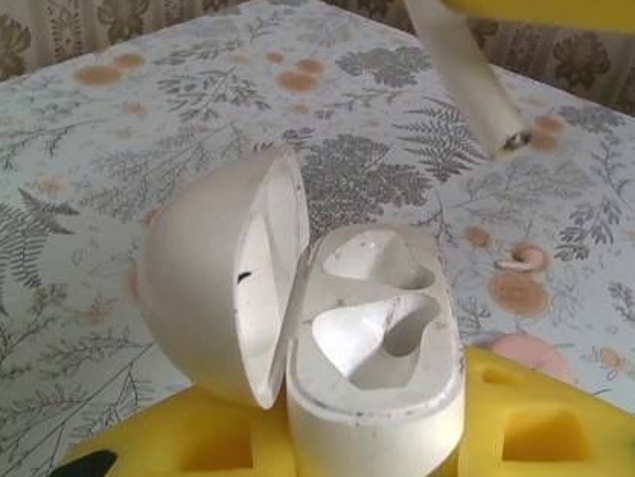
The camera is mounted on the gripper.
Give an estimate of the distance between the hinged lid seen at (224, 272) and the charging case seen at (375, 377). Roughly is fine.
About 20 millimetres.
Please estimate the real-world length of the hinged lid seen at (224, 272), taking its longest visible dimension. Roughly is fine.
About 30 millimetres.
